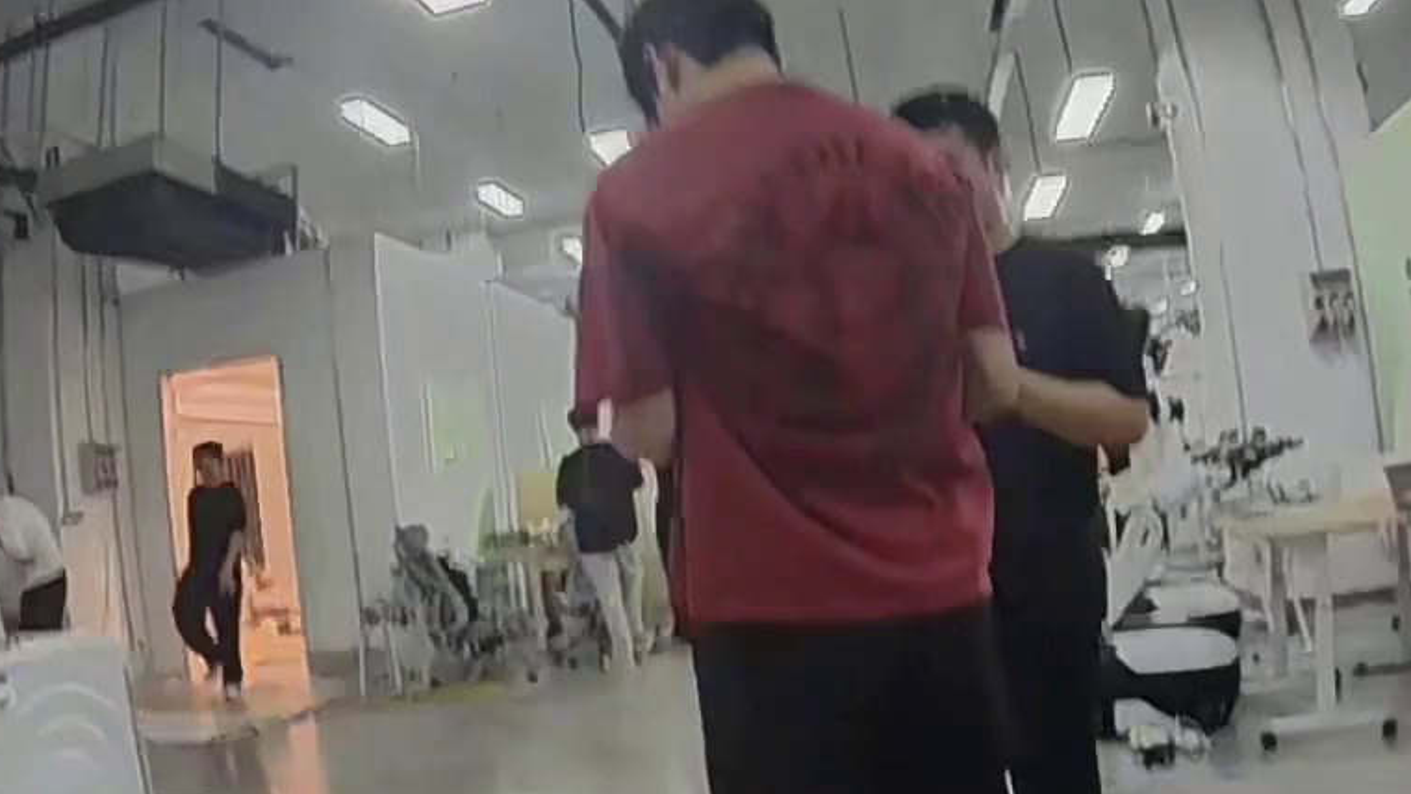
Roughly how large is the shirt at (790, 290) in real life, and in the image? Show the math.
Actual size ≈ 57.6 cm
Edges: (790, 82), (790, 622)
Size in the image = 622 − 82 = 540 px
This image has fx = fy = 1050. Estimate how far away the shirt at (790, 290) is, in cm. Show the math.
Depth = focal length × actual size / size in the image = 1050 × 57.6 / 540 = 112.0 cm
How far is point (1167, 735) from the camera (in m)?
3.20
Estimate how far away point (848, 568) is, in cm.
104.9
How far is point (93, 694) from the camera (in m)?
2.27
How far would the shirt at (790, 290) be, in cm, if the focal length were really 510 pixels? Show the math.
Depth = focal length × actual size / size in the image = 510 × 57.6 / 540 = 54.4 cm
